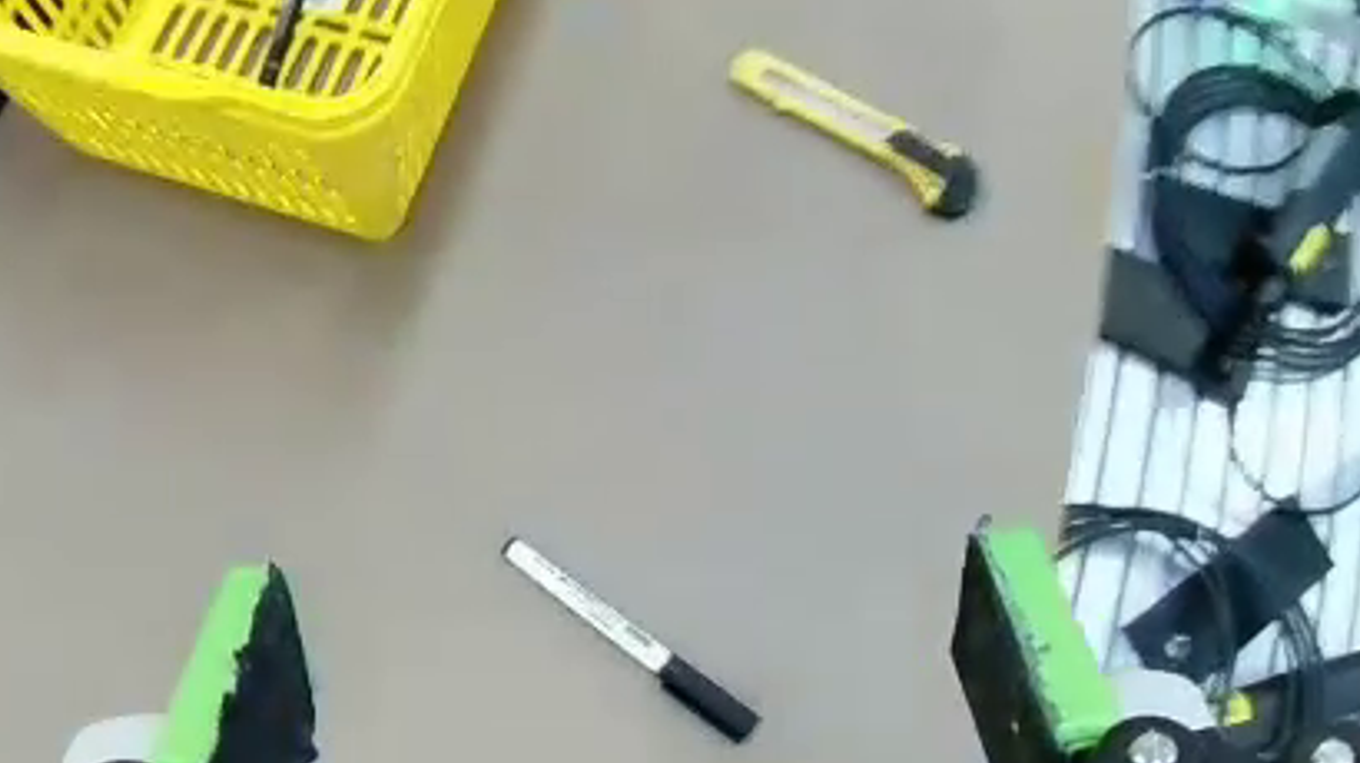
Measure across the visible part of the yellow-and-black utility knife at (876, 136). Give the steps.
Real span ≈ 14.1 cm
Edge pixels: (744, 50), (972, 198)
Apparent span = sqrt((972 - 744)^2 + (198 - 50)^2) = 272 px
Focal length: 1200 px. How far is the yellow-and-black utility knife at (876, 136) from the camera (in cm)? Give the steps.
Depth = focal length * real span / apparent span = 1200 * 14.1 / 272 = 62.2 cm
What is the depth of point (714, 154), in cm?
60.9
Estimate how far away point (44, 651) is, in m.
0.50
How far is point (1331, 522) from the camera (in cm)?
65.9
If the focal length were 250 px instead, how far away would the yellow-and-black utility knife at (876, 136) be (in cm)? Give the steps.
Depth = focal length * real span / apparent span = 250 * 14.1 / 272 = 13.0 cm
